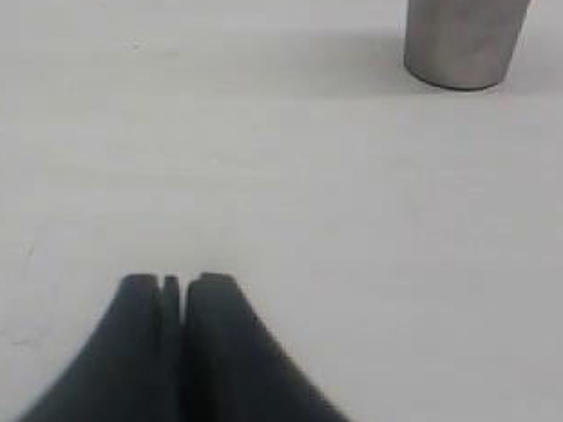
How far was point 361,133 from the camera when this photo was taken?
0.498m

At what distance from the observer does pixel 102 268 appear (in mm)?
397

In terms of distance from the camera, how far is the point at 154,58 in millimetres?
555

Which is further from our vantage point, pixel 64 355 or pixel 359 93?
pixel 359 93

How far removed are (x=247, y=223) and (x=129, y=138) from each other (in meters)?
0.096

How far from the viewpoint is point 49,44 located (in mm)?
564

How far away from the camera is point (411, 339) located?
376 millimetres

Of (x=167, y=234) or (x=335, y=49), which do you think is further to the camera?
(x=335, y=49)

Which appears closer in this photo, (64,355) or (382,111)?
(64,355)

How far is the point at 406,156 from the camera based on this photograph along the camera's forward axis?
0.483 m

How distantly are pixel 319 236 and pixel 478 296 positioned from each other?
0.075m

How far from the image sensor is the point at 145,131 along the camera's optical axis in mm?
488

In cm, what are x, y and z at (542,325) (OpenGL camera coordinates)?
(10.6, -4.6, -38.7)

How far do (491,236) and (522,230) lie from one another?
1.6 cm

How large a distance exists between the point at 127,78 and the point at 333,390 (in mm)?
262

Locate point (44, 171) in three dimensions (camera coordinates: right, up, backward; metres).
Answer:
(-0.123, 0.020, -0.454)

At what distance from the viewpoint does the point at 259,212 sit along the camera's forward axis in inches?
17.15

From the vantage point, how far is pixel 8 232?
0.413 meters

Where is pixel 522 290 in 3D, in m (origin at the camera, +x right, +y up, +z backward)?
(0.103, -0.034, -0.404)

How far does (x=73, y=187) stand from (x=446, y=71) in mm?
232

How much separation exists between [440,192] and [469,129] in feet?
0.217
